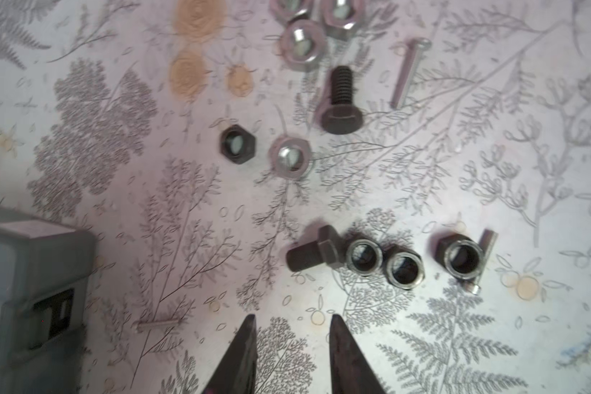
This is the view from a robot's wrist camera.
Q1. Which side of the image would the black bolt at pixel (314,254) move toward on its way to the thin silver pin at pixel (156,324), the left or the right?
A1. left

Q2. Say right or left: where are the gripper jaws relative to the silver screw at pixel (407,73) in the photo?
A2. left

Q3. Should the gripper go down or up in the frame to narrow its gap to the silver screw at pixel (407,73)?
A3. up

Q4. In the image, should the black bolt at pixel (314,254) move up or down to reach the silver screw at pixel (407,73)?
A4. up

